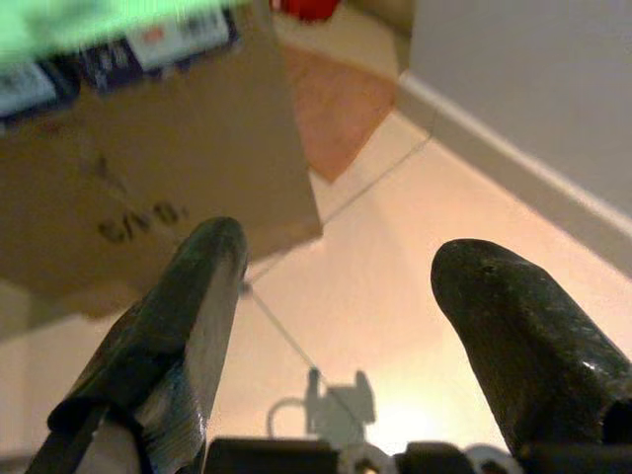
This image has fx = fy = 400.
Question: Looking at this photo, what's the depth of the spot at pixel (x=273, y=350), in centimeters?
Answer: 71.6 cm

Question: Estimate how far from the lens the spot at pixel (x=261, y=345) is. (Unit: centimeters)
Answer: 72.1 cm

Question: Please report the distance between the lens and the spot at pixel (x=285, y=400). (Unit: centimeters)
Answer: 67.5 cm

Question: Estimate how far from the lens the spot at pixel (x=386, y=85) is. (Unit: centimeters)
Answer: 94.6 cm

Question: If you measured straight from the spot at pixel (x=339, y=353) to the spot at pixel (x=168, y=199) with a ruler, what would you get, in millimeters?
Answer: 405 mm

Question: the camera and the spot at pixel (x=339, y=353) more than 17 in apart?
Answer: yes

